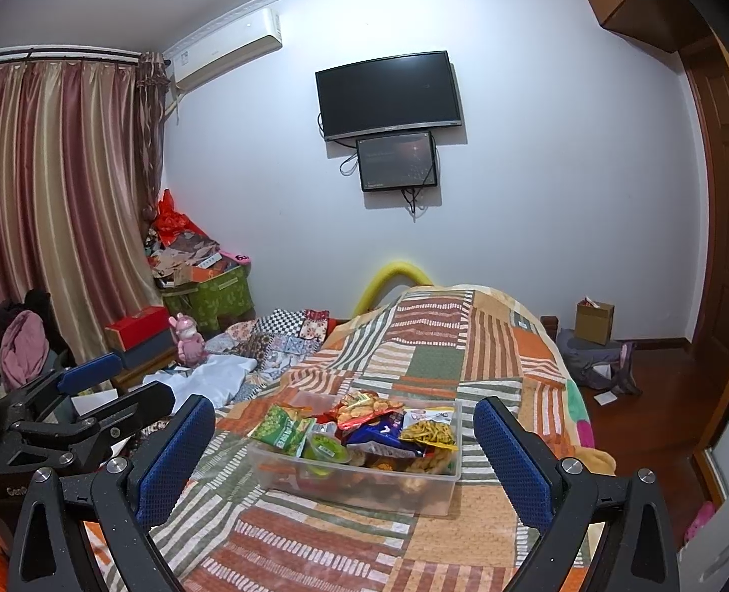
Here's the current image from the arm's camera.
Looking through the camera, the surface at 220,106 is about 1.67 meters away.
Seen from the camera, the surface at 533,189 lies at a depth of 1.40 meters.
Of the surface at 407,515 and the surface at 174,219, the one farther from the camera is the surface at 174,219.
